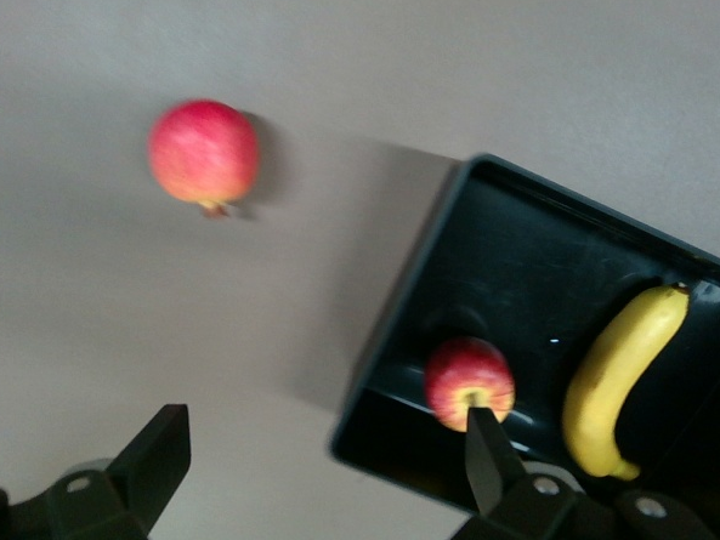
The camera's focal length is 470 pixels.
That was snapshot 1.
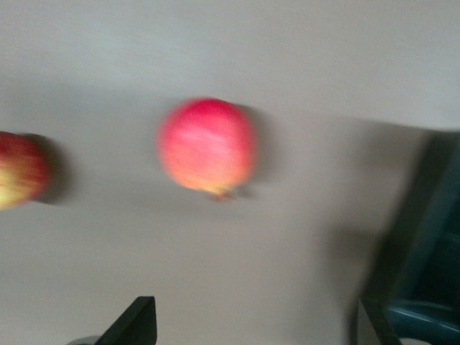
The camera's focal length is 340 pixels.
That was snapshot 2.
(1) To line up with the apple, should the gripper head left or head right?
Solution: left
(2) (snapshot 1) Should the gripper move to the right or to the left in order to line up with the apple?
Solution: right
